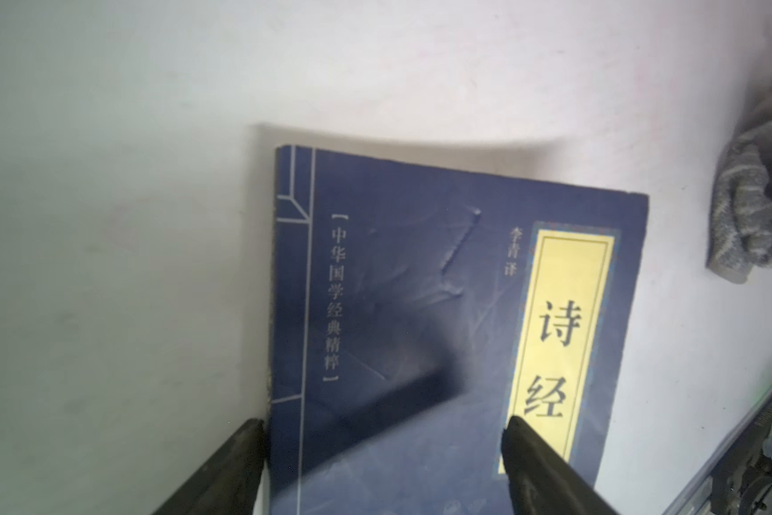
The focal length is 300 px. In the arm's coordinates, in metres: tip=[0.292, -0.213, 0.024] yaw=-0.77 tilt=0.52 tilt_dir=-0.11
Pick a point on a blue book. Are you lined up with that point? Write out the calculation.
Blue book: at (427, 277)
Spot straight below the gripper: (388, 432)
Gap right in the image ≈ 0.011 m
Gap up in the image ≈ 0.047 m
Image right, in the arm's axes = (cos(yaw), sin(yaw)) = (cos(-0.77), sin(-0.77)) = (0.718, -0.696)
Image up, in the arm's axes = (-sin(yaw), cos(yaw)) = (0.696, 0.718)
Move = gap right × image right + gap up × image up = 0.011 × (0.718, -0.696) + 0.047 × (0.696, 0.718) = (0.041, 0.026) m
Goal = tip + move = (0.292, -0.213) + (0.041, 0.026) = (0.333, -0.187) m
Length of the move = √(0.041² + 0.026²) = 0.049 m
Lined up (within 0.02 m)? 0.049 ≥ 0.02, so no
